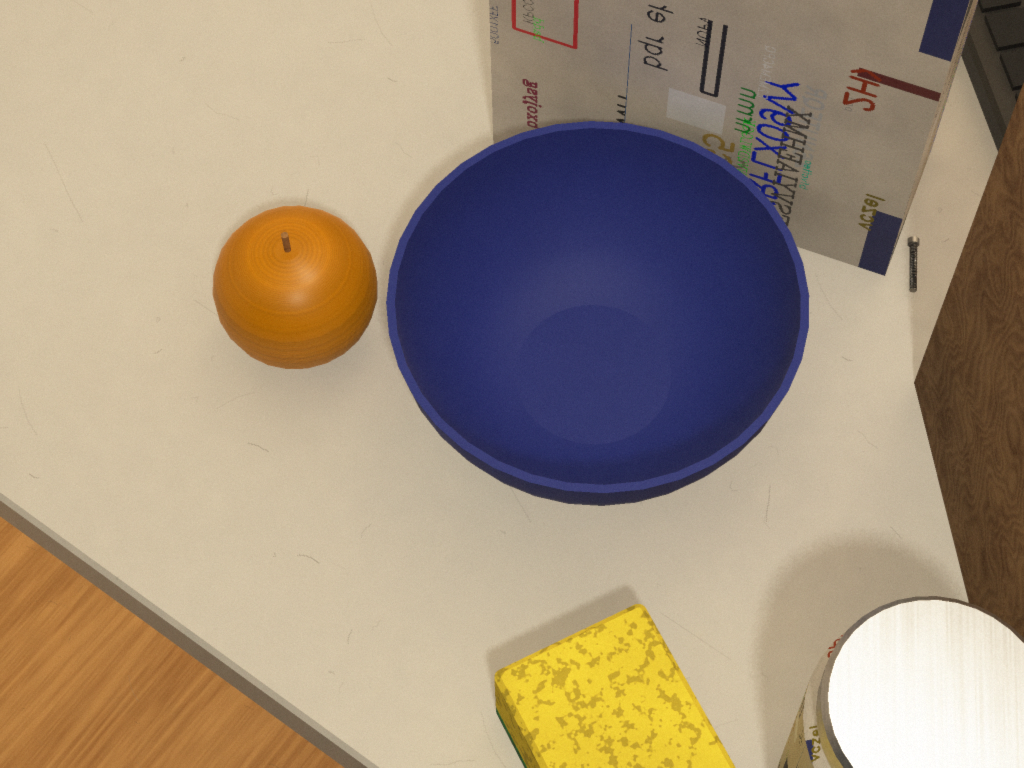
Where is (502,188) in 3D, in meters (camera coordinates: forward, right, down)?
(0.769, -0.003, -0.071)

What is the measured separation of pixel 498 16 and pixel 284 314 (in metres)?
0.130

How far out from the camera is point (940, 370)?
2.423 feet

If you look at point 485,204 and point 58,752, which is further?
point 58,752

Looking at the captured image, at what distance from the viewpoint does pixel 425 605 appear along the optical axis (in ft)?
2.433

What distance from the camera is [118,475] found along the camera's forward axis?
0.765 m

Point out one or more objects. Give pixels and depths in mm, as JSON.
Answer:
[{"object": "bowl", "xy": [597, 311], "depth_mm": 789}]

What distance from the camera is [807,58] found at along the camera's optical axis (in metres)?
0.700

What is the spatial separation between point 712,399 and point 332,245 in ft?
0.486

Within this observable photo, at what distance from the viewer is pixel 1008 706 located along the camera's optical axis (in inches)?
23.71

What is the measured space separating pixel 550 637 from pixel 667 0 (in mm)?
223

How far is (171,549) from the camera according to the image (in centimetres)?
75.2

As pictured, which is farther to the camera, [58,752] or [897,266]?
[58,752]

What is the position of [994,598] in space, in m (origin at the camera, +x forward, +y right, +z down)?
(0.706, 0.162, 0.072)

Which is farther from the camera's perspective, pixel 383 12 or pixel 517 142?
pixel 383 12

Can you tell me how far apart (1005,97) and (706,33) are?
166 mm

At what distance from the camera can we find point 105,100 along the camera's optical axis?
837 mm

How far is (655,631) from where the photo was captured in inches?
27.39
